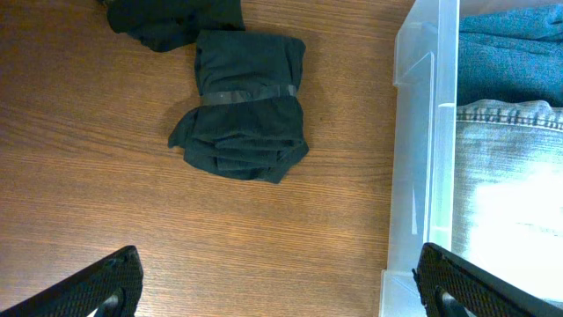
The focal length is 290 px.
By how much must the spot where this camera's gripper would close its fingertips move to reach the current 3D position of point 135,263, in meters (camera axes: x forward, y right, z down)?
(-0.002, -0.047, 0.000)

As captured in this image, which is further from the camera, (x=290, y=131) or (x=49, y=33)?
(x=49, y=33)

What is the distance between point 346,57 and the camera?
33.4 cm

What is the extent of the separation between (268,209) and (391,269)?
146 millimetres

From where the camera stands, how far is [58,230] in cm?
31.4

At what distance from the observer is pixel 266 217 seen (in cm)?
31.6

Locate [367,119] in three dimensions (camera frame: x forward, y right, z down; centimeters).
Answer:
(32.6, 9.7, -4.6)

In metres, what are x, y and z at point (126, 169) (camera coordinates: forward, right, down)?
(0.321, -0.176, 0.011)

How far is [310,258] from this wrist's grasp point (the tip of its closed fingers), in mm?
231

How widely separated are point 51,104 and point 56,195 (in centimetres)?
10.5

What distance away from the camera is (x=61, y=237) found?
31.3 cm

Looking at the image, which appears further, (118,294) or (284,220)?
(284,220)

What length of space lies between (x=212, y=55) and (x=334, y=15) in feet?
0.512

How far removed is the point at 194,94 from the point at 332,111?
0.525 ft

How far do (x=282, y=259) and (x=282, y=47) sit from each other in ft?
0.739

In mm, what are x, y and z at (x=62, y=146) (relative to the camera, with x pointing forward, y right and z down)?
(323, -251, -15)

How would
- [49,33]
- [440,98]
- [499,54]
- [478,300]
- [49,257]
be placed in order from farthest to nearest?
[49,33]
[49,257]
[499,54]
[440,98]
[478,300]

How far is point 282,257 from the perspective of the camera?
12.27 inches

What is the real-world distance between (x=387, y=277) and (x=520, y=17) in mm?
290

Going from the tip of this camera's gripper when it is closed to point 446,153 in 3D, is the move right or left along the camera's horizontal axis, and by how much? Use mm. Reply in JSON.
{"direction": "right", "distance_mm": 110}

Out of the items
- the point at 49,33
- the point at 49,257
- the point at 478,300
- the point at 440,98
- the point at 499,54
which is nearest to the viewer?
the point at 478,300

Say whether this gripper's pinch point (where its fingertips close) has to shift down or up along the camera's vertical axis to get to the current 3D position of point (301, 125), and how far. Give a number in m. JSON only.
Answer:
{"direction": "up", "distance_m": 0.068}

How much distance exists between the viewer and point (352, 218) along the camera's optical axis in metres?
0.316

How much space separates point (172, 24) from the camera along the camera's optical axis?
29.5 cm

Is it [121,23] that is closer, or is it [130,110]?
[121,23]

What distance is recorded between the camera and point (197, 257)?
0.312 m

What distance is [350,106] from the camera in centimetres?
32.8
